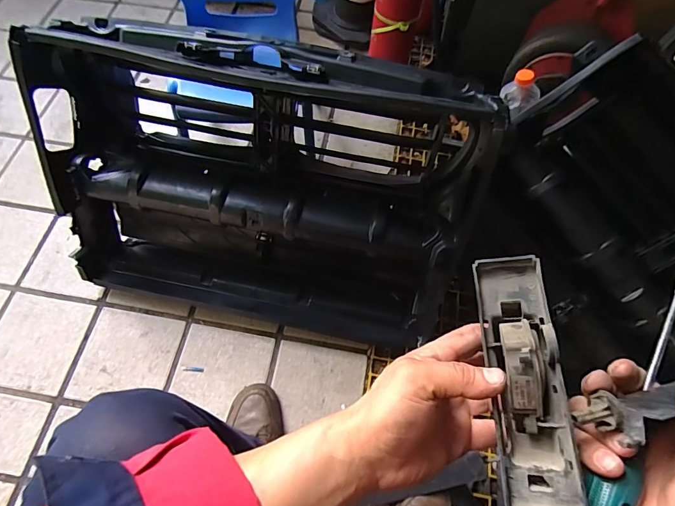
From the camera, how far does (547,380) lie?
0.281 m

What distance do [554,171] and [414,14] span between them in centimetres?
60.8

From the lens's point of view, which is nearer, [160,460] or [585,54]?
[160,460]

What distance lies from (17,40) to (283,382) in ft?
2.539

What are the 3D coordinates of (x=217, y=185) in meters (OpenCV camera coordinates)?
(-0.236, -0.132, 0.740)

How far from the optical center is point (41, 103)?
3.618 ft

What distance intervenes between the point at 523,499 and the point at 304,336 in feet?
2.158

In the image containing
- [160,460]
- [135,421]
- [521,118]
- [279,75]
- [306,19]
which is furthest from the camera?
[306,19]

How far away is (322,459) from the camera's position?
268 millimetres

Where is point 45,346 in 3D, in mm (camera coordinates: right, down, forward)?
(-672, 214, 877)

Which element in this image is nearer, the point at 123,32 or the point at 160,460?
the point at 160,460

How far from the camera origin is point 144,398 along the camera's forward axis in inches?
14.19

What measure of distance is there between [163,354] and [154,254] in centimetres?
26.7

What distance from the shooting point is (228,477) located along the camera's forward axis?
26.1cm

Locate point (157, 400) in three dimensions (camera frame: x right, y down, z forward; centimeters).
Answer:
(-17.0, 14.0, 36.3)

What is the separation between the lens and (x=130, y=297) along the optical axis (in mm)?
927

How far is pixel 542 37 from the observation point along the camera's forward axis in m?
0.925

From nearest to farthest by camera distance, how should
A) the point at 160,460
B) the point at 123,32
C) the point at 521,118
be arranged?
the point at 160,460, the point at 123,32, the point at 521,118

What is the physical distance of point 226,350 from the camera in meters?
0.878

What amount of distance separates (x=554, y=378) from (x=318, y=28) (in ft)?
4.595

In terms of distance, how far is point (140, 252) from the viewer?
3.178ft

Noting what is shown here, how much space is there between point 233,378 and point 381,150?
0.750 meters

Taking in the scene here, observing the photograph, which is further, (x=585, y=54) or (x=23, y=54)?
(x=585, y=54)
